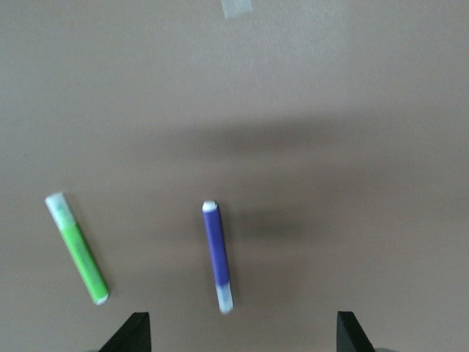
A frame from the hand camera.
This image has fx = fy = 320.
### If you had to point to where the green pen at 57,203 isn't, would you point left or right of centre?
Right.

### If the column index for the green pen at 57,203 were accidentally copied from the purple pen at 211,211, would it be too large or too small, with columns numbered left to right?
Too large.

